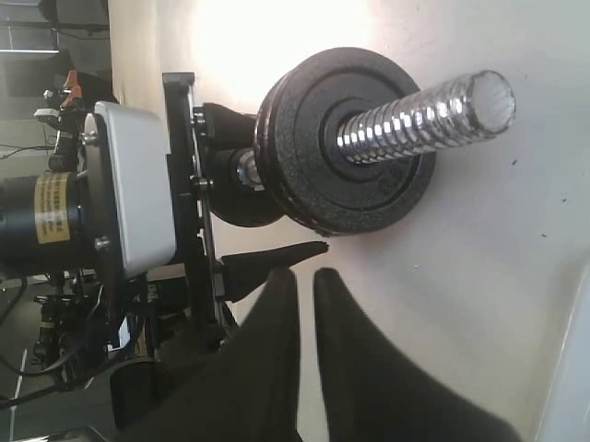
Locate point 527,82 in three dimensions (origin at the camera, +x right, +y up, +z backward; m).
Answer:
(0.093, 0.046, -0.182)

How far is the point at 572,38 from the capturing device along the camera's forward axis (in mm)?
165

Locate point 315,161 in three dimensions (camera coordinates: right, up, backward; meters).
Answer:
(0.010, 0.017, -0.203)

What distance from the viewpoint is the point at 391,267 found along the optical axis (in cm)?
26.8

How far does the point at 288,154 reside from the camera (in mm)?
197

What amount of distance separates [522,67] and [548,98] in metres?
0.018

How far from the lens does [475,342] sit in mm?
213

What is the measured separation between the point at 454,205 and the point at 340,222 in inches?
2.32

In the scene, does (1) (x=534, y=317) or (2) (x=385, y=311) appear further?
(2) (x=385, y=311)

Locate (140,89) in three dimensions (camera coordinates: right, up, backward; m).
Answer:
(-0.397, 0.282, -1.182)

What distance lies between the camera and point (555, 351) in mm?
175

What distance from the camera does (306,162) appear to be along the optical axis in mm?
201

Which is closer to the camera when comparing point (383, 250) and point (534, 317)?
point (534, 317)

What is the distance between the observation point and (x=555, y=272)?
0.173 m

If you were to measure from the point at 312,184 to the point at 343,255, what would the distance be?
0.125 metres

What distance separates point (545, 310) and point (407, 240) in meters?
0.085

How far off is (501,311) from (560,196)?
0.058 m

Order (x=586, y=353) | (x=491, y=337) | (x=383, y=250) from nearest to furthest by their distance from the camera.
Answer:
(x=586, y=353)
(x=491, y=337)
(x=383, y=250)

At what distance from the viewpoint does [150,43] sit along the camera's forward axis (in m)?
1.004

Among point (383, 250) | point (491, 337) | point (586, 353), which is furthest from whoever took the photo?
point (383, 250)

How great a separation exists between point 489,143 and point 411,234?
0.070 m

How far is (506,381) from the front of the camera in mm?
198

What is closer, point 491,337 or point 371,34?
point 491,337
